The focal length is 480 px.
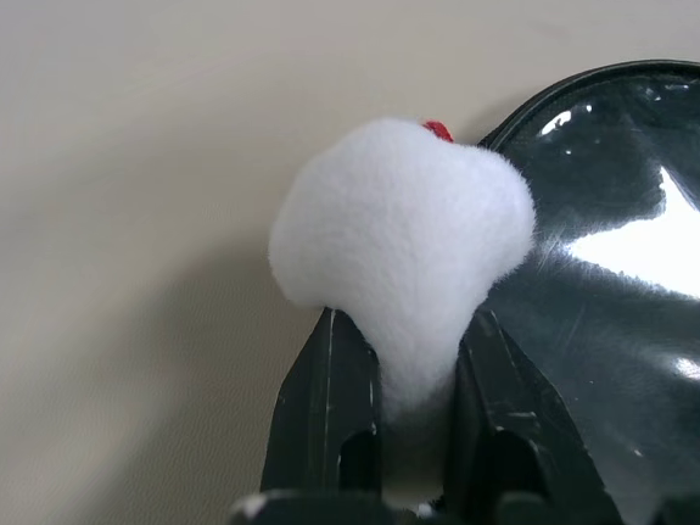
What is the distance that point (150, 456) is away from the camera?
99 mm

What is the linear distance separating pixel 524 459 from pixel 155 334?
0.08m

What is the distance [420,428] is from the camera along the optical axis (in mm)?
71

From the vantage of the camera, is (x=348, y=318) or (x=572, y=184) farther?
(x=572, y=184)

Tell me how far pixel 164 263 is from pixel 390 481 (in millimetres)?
75

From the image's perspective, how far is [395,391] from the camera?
2.77 inches

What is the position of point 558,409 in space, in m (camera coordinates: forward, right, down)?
(0.063, 0.028, 0.020)

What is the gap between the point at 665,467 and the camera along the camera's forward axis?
3.85 inches

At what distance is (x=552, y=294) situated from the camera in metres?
0.11

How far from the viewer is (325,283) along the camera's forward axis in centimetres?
7.5

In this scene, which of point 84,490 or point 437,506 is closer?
point 437,506

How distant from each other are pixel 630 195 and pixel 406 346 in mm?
93

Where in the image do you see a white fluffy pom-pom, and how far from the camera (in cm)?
(397,241), 6.9 cm

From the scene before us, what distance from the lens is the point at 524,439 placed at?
6.0 centimetres

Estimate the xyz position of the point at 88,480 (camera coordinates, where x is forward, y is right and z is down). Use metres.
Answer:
(0.097, -0.053, 0.044)

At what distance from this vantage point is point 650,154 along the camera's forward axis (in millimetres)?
130

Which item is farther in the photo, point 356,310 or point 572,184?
point 572,184

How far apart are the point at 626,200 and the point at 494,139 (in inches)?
1.52
